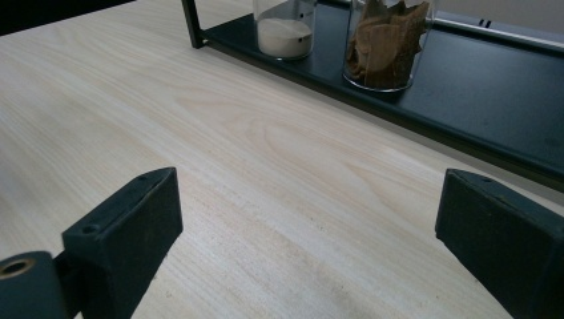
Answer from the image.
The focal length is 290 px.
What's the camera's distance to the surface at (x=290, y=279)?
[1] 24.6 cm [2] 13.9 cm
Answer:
[2]
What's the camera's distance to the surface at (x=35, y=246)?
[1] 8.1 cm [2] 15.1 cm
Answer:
[2]
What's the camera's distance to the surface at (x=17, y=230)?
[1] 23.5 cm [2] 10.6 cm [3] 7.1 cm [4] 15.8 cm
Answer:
[4]
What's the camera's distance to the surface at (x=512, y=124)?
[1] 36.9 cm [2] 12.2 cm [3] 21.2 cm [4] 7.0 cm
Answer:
[3]
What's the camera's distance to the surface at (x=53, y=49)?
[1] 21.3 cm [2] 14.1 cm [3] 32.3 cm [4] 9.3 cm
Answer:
[3]
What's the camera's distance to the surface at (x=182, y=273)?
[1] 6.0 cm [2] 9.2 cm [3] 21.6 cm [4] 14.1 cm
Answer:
[4]
